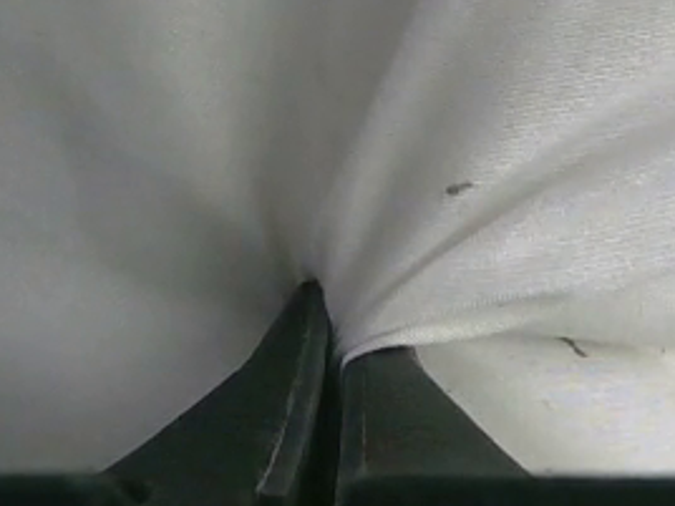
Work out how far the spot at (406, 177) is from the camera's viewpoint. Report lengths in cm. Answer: It's 13.8 cm away.
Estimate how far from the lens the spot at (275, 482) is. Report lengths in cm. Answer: 8.0 cm, roughly.
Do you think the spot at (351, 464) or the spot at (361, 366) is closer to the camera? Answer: Looks like the spot at (351, 464).
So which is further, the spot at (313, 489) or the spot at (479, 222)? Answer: The spot at (479, 222), it's more distant.
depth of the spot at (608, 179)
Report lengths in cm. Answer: Roughly 13.7 cm.
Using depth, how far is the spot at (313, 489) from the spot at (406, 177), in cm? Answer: 6.7 cm or so.
